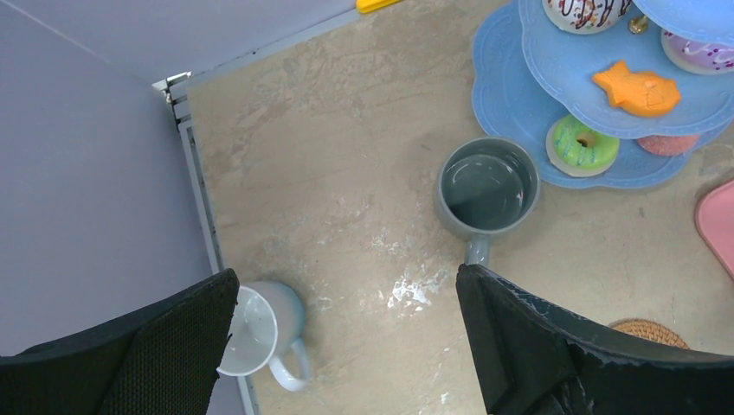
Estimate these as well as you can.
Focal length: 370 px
Suppose the grey-green mug is slid to the left in the camera's view while the gripper stays still. Relative to the gripper, is the grey-green mug moving toward it or away from it? Toward it
In the camera's view, shifting the gripper which way, left or right, would narrow the sideways gap to the grey-green mug? Right
